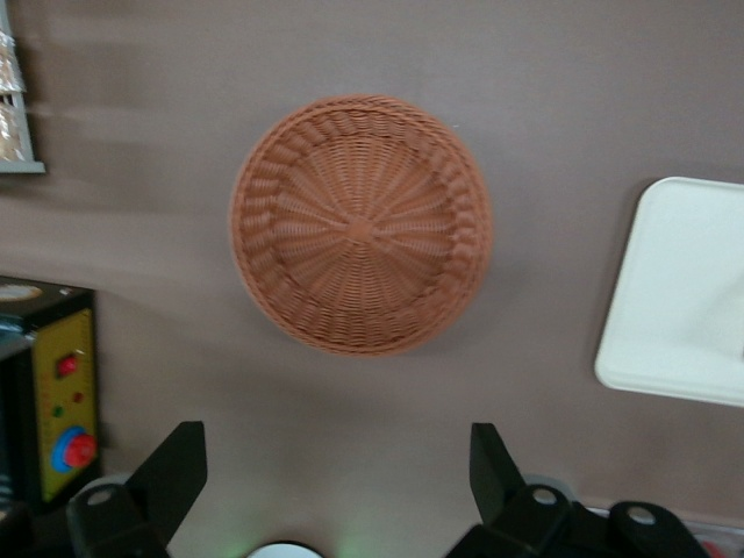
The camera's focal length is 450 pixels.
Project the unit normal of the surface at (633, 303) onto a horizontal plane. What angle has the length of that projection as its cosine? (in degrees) 90°
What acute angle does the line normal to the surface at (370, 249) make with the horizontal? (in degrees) 89°
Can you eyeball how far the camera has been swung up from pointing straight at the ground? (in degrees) 15°
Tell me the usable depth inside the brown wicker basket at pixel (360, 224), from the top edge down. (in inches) 1.9 in
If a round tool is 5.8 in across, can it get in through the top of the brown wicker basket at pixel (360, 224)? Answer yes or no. yes
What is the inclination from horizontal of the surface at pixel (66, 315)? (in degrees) 88°
